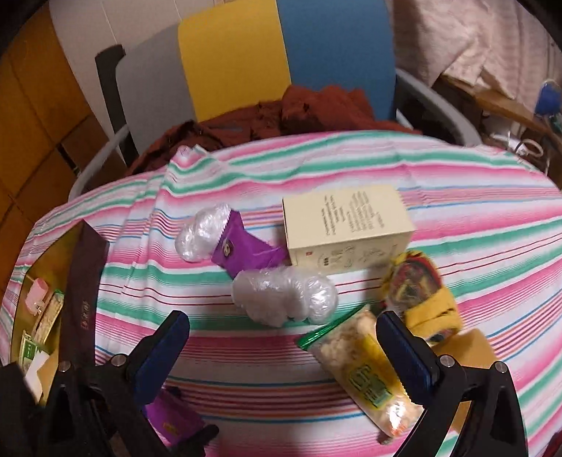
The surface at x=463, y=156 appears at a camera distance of 242 mm.
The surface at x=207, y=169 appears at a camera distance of 301 mm.
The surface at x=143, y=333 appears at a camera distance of 165 mm.
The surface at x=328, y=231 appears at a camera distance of 155 mm.
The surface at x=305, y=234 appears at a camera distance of 157 mm.
